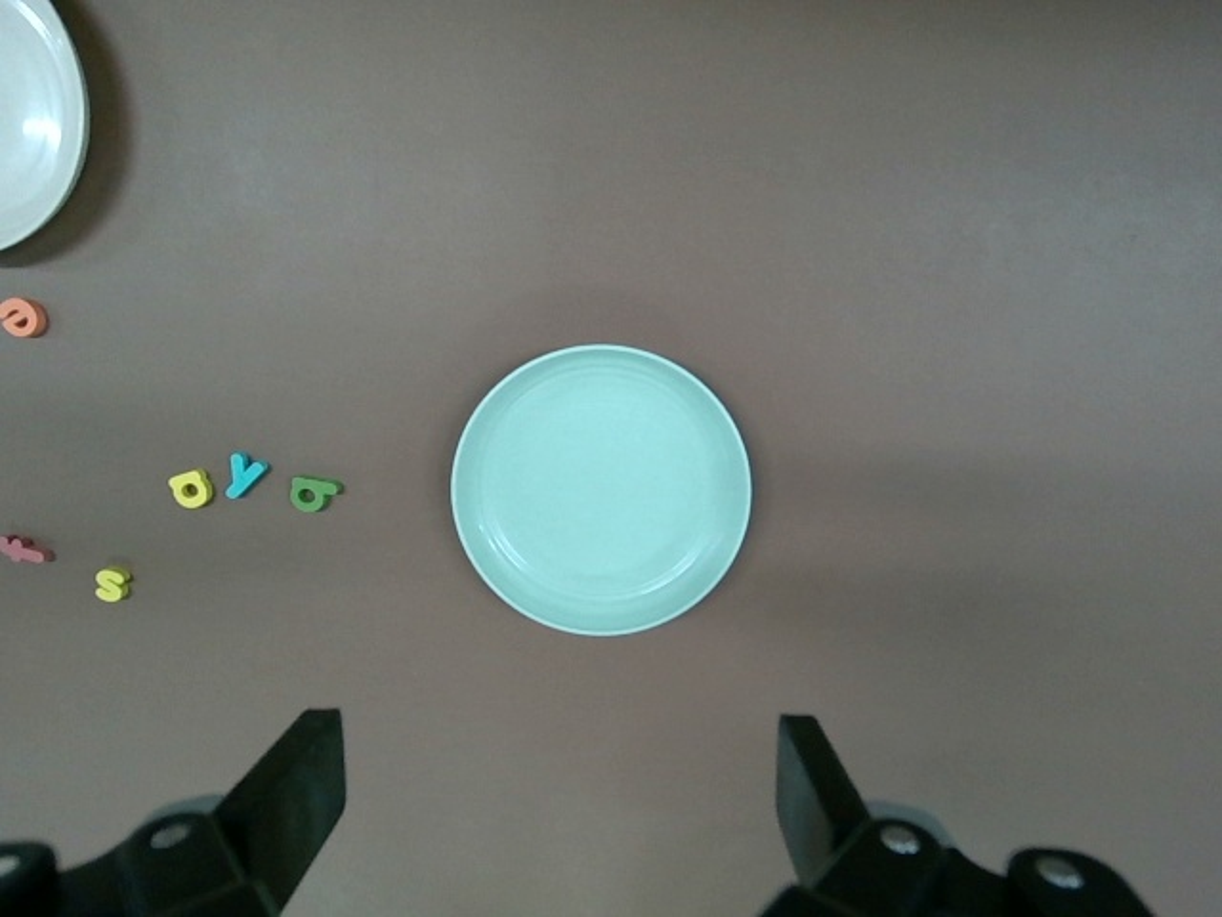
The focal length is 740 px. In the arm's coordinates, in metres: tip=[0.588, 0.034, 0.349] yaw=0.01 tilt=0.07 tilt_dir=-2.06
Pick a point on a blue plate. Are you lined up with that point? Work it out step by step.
Blue plate: pixel (600, 486)
Spot straight below the gripper: (612, 456)
Offset right in the image ≈ -0.009 m
Offset up in the image ≈ -0.020 m
Image right, in the arm's axes = (cos(yaw), sin(yaw)) = (cos(0.01), sin(0.01)) = (1.000, 0.010)
Image up, in the arm's axes = (-sin(yaw), cos(yaw)) = (-0.010, 1.000)
Move = offset right × image right + offset up × image up = -0.009 × (1.000, 0.010) + (-0.020) × (-0.010, 1.000) = (-0.009, -0.020) m
Target = tip + move = (0.588, 0.034) + (-0.009, -0.020) = (0.579, 0.014) m
Distance to move = √((-0.009)² + (-0.020)²) = 0.022 m
Lined up (within 0.02 m)? 0.022 ≥ 0.02, so no
